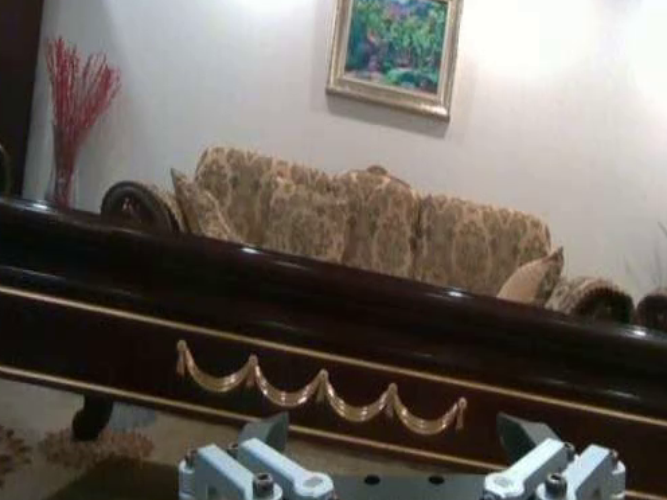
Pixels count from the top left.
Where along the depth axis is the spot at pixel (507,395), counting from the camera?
0.64 m from the camera.
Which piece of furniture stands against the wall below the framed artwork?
Sofa
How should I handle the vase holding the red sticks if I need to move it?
Hold it upright with a steady, gentle grip so it doesn't tip and the sticks don't snap or fall out.
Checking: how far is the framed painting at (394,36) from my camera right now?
I'd say 2.78 m.
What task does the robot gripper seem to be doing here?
No clear task is under way, as the open gripper is just facing a dark wooden piece of furniture with nothing in its grasp.
